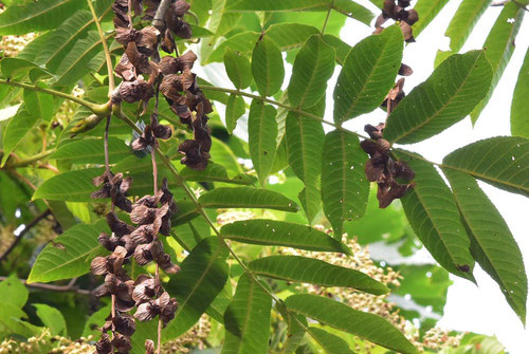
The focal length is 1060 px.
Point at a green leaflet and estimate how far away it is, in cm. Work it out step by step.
Position in the image: (314, 273)
Edge pixels: (251, 262), (388, 290)
Size in the image = sqrt((388 - 251)^2 + (290 - 262)^2) = 140 px
Real size ≈ 9.5 cm
Depth = focal length * real size / size in the image = 1060 * 9.5 / 140 = 71.9 cm
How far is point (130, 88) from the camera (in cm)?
61.8
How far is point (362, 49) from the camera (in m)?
0.68
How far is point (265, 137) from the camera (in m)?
0.74
